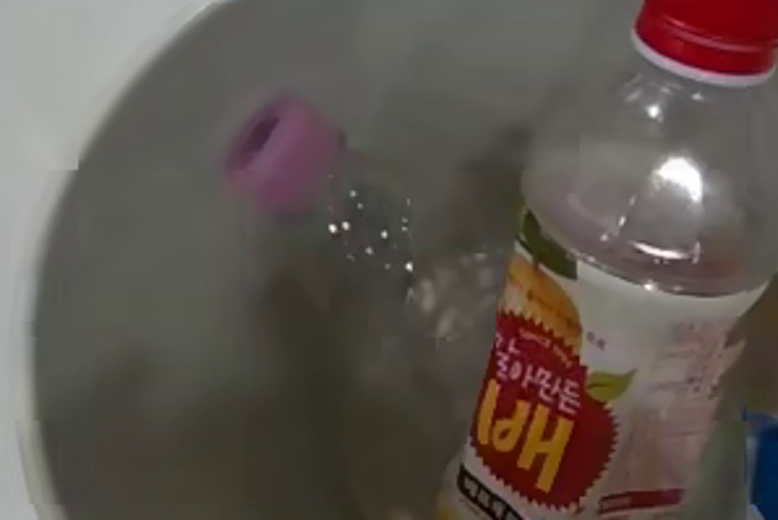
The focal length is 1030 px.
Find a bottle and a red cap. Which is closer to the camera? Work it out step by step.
Bottle: pixel (606, 388), depth ≈ 25.1 cm
Red cap: pixel (721, 3), depth ≈ 22.0 cm
Compare the depths: 22.0 < 25.1
Closer to the camera: red cap
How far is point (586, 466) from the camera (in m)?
0.261
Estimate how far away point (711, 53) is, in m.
0.224
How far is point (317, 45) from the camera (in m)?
0.309
